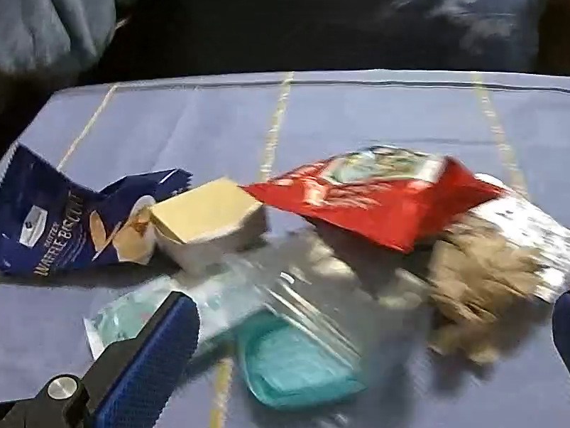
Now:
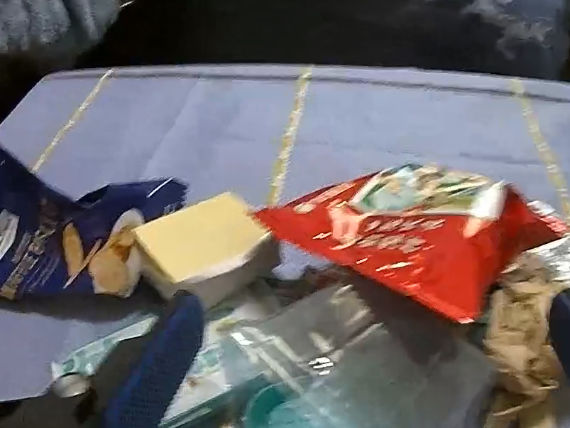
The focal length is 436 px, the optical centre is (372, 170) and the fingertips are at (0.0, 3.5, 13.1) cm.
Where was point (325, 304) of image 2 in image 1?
[300, 252]
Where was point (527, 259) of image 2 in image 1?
[472, 219]
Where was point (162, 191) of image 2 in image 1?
[170, 179]
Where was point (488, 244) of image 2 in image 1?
[427, 201]
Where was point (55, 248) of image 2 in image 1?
[82, 232]
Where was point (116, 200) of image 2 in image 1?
[131, 189]
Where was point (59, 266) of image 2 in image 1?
[86, 245]
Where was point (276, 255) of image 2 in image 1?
[265, 223]
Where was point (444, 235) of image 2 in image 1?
[391, 196]
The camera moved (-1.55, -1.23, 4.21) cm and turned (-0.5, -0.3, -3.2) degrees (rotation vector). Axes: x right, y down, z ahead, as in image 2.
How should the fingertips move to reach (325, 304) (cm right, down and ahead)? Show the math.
Same point in image 1: (300, 252)
Lens distortion: small
Corrected for the turn = (300, 252) rotated by (0.5, 0.3, 3.2) degrees = (298, 244)
Parallax in y = 244 - 304 = -60 px
Pixels from centre = 244 - 170 = 74 px
Depth = (focal length * move down - pixels from centre * move ahead) / parallax = (436 * (-1.23) - 74 * 4.21) / (-60) = (-536.28 - 311.54) / (-60) = -847.82 / (-60) = 14.1 cm
Right of the camera ~ -1.6 cm
Down from the camera ~ 4.5 cm
From the fingertips = (right, down, depth) - fingertips = (-1.6, 4.5, 14.1) - (0.0, 3.5, 13.1) = (-1.6, 1.0, 1.0) cm
Between the fingers? maybe
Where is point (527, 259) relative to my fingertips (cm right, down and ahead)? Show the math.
Same point in image 1: (472, 219)
Lens distortion: too large to triangulate
Depth ~ 17.9 cm
Right of the camera ~ 6.8 cm
Down from the camera ~ 3.9 cm
From the fingertips = (right, down, depth) - fingertips = (6.8, 3.9, 17.9) - (0.0, 3.5, 13.1) = (6.8, 0.4, 4.8) cm
Between the fingers? no
